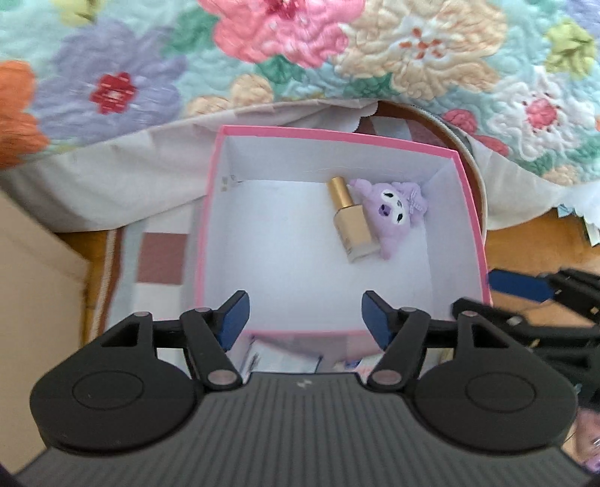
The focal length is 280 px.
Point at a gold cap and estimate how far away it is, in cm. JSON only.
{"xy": [338, 190], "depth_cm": 34.7}
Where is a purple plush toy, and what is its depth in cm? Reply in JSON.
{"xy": [394, 206], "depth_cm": 33.6}
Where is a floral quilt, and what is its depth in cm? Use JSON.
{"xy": [511, 71], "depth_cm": 17.4}
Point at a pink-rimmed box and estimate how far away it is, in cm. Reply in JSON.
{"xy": [269, 241], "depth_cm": 34.2}
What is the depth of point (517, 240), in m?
0.417
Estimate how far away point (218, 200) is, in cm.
28.0
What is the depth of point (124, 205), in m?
0.302
